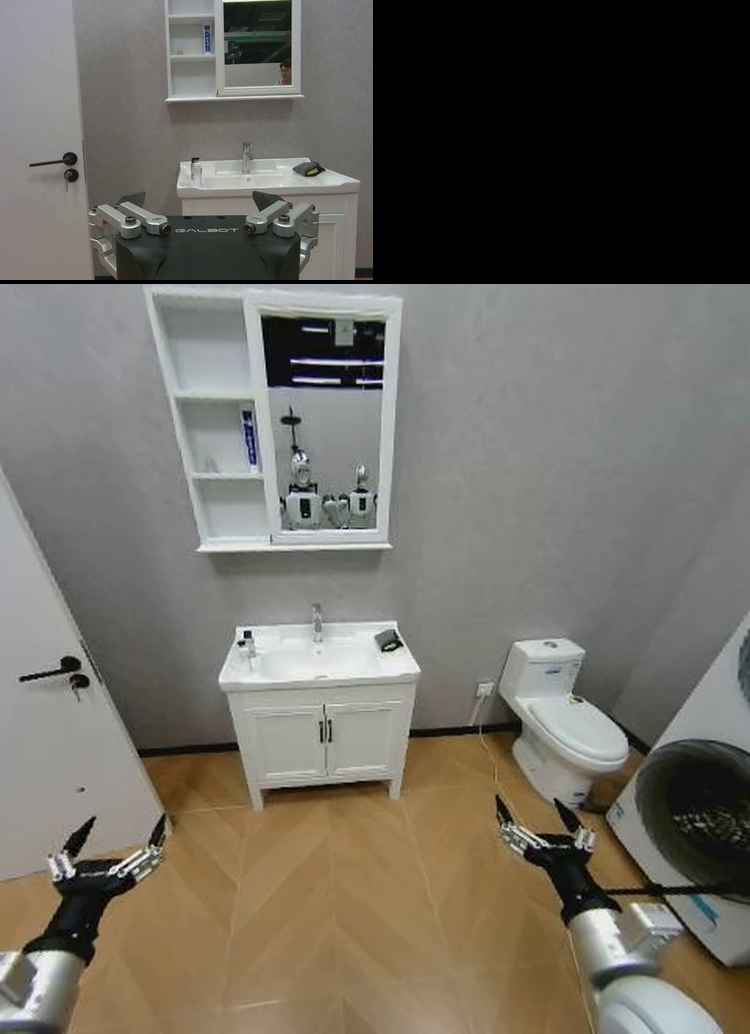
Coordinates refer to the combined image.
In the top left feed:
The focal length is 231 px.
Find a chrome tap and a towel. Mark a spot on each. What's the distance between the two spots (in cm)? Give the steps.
Chrome tap: at (247, 156), depth ≈ 134.4 cm
Towel: at (308, 169), depth ≈ 123.1 cm
Difference across the image ≈ 30.5 cm
Depth difference = 134.4 − 123.1 = 11.3 cm
Total distance = √(difference across the image² + depth difference²) = √(30.5² + 11.3²) = 32.5 cm
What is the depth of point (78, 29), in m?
1.33
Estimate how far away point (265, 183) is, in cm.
131.5
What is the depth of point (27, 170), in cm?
88.2
